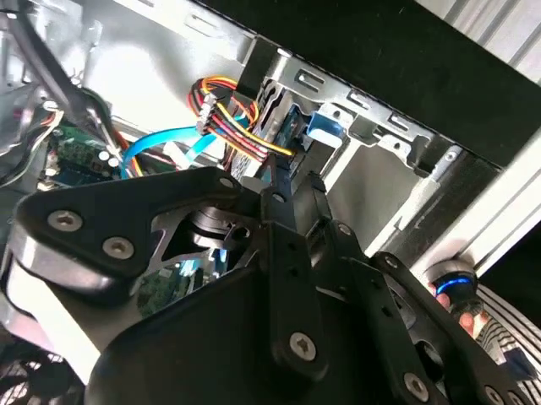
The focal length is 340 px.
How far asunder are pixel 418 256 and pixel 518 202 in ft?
0.970

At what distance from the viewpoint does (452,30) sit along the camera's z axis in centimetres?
12.5

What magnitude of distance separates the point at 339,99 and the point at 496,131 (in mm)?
72

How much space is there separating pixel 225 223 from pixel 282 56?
0.069 m

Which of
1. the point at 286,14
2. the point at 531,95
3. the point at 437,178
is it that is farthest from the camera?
the point at 437,178

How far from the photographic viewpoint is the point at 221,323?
0.225 ft

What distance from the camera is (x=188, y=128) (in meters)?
0.196

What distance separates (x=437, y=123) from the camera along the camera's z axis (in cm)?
14.3

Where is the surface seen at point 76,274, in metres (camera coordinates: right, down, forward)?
(-0.037, 0.014, 0.064)

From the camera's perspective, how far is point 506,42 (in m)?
0.294

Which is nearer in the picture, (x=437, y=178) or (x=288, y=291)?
(x=288, y=291)

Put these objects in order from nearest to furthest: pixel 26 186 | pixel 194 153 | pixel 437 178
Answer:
pixel 437 178
pixel 194 153
pixel 26 186

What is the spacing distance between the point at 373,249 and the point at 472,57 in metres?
0.104

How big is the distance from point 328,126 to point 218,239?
8.1 cm

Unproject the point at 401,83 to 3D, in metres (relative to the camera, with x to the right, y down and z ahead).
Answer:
(0.053, -0.047, 0.133)

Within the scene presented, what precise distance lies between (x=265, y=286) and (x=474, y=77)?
0.402 feet

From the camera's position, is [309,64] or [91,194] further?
[309,64]

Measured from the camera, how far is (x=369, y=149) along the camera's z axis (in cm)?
27.2

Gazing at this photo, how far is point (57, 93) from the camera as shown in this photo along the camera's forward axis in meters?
0.177

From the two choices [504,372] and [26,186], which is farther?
[26,186]

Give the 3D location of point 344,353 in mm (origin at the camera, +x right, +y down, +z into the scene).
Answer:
(17, 34, 74)

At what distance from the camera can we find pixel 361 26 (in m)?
0.122

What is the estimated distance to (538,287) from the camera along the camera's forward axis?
24.35 inches
